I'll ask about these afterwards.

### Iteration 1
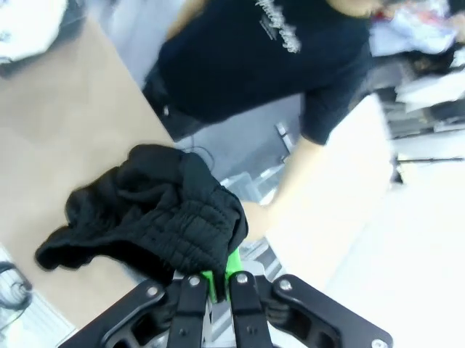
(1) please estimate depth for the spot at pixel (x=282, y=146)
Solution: The camera is 2.23 metres from the spot at pixel (x=282, y=146).

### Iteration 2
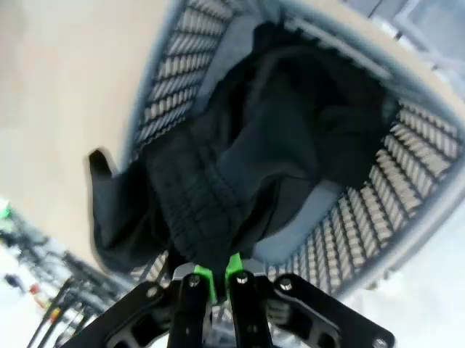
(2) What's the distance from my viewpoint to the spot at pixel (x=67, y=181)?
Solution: Close to 0.39 metres.
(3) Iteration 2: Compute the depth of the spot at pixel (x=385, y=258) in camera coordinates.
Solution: It's roughly 0.18 metres from the lens.
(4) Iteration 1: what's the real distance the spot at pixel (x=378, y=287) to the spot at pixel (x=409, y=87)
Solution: Looks like 1.96 metres.
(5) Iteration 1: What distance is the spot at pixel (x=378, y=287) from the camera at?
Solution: The spot at pixel (x=378, y=287) sits about 1.43 metres away.
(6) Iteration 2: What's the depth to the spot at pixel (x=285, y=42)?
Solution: Around 0.22 metres.
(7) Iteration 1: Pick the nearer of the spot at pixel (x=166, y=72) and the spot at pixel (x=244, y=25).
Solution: It's the spot at pixel (x=244, y=25).
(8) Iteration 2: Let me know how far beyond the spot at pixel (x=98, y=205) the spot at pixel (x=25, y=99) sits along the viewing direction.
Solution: Roughly 0.11 metres.
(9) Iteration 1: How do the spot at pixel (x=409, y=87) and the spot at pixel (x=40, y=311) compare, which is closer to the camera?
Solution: That would be the spot at pixel (x=40, y=311).
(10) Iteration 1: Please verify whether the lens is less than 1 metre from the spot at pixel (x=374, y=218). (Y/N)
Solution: N
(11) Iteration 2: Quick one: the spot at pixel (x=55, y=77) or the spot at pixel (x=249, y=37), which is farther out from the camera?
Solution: the spot at pixel (x=55, y=77)
